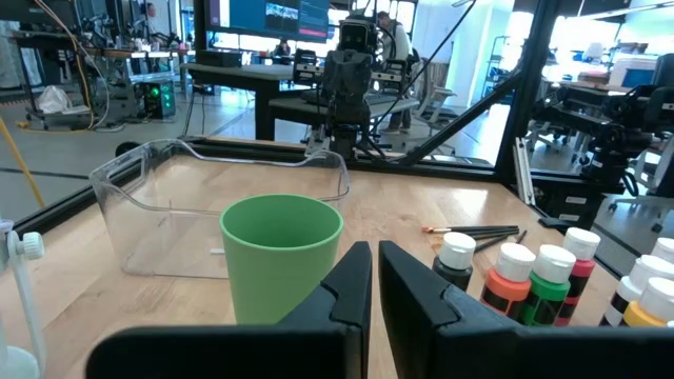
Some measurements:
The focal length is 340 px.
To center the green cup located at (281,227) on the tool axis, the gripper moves 58 millimeters left and 65 millimeters down.
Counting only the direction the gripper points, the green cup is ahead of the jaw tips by 153 millimeters.
